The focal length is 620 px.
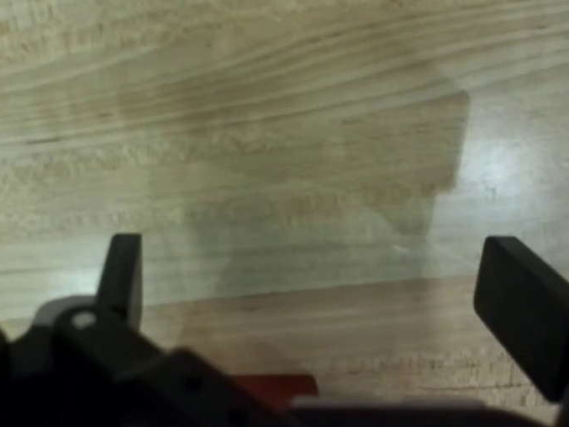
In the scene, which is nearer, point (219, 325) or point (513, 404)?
point (219, 325)

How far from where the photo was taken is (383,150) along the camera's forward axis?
0.567ft

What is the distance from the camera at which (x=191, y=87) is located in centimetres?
16.1

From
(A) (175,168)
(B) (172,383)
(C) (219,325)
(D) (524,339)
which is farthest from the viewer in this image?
(C) (219,325)

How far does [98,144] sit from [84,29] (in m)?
0.031

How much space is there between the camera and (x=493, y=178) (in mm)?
180

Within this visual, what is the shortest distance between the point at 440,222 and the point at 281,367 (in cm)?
6.7

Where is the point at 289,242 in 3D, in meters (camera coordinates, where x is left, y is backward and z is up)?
(-0.001, -0.182, -0.008)

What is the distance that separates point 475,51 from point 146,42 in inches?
3.31

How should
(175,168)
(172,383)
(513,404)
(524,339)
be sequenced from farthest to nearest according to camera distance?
1. (513,404)
2. (175,168)
3. (524,339)
4. (172,383)

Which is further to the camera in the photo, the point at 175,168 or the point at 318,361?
the point at 318,361

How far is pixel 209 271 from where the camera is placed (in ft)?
0.602

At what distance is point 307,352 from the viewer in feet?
0.651

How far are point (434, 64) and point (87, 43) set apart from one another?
3.53 inches

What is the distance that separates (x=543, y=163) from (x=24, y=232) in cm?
14.7

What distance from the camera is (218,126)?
0.543 ft

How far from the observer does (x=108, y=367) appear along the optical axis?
3.79 inches

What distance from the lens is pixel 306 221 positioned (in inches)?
7.07

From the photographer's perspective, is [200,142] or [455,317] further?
[455,317]

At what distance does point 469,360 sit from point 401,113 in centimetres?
8.5

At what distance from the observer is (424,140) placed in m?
0.173

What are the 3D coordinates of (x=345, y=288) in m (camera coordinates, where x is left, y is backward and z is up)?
(-0.018, -0.190, -0.022)

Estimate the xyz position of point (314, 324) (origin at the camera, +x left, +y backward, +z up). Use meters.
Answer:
(-0.009, -0.194, -0.034)
